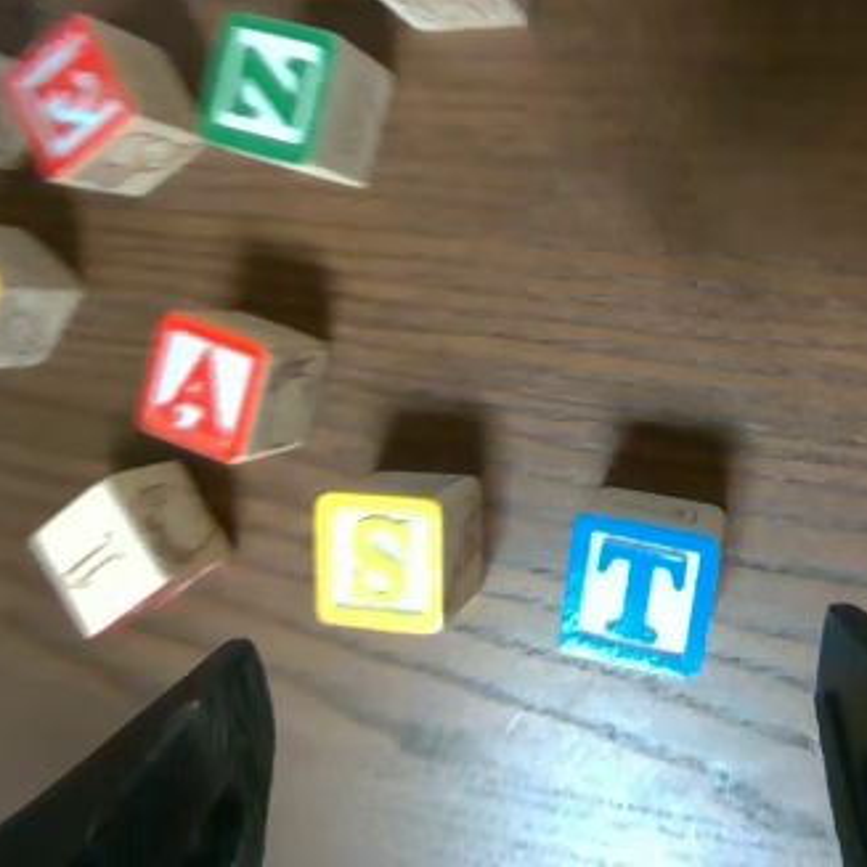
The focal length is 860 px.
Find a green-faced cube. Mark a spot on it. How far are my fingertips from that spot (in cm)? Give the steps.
Where the fingertips would meet: at (517, 701), depth ≈ 9.5 cm
Green-faced cube: at (295, 88), depth ≈ 18.7 cm
Forward = object depth − fingertip depth = 18.7 − 9.5 = 9.2 cm
Right of the fingertips ≈ -4.9 cm
Down from the fingertips ≈ -10.0 cm
Total distance = √(forward² + right² + down²) = √(9.2² + (-4.9)² + (-10.0)²) = 14.4 cm
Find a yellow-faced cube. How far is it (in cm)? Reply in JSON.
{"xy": [401, 571], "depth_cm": 18.8}
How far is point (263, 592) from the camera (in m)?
0.23
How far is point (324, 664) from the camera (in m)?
0.23
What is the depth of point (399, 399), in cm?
21.9
